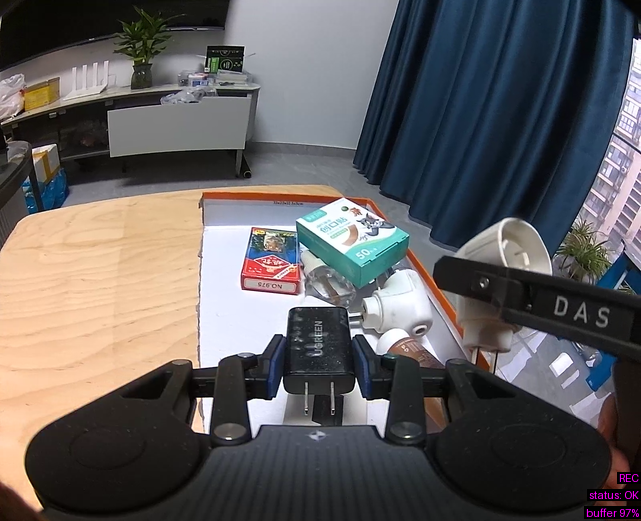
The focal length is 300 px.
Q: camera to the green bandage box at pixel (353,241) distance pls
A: Around 11.2 inches
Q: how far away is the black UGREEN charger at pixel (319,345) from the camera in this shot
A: Around 5.4 inches
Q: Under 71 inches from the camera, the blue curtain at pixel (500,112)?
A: Yes
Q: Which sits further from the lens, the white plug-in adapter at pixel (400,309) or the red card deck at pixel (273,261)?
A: The red card deck
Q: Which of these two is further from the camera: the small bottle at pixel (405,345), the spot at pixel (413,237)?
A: The spot at pixel (413,237)
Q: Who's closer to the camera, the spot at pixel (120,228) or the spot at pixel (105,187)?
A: The spot at pixel (120,228)
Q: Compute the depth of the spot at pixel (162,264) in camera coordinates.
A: Around 11.8 inches
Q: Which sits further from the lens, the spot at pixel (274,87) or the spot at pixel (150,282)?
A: The spot at pixel (274,87)
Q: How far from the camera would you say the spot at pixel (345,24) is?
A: Around 46.8 inches
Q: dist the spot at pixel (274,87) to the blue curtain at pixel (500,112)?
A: Around 45.4 inches
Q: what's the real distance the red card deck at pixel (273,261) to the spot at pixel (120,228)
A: Around 8.6 inches
